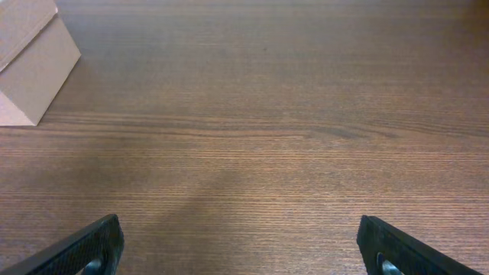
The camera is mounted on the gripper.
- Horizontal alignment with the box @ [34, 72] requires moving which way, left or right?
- left
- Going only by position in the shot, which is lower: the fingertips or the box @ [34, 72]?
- the fingertips
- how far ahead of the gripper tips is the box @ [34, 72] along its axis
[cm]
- 19.7cm
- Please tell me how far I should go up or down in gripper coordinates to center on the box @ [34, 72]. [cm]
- up: 2.4cm
